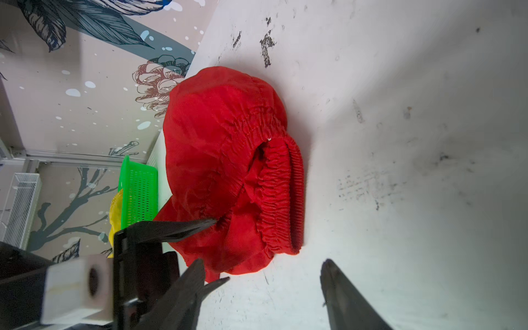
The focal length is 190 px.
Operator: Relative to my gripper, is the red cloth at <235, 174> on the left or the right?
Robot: Measured against the claw, the red cloth at <235, 174> lies left.
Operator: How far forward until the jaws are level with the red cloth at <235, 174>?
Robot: The axial distance from the jaws to the red cloth at <235, 174> is 12.9 cm.
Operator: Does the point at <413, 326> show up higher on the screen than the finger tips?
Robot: No.
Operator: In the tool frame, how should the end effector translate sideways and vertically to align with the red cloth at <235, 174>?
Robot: To line the gripper up with the red cloth at <235, 174> in its own frame, it should move 3.0 cm left and 2.4 cm down.
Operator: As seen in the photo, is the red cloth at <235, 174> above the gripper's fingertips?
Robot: Yes.
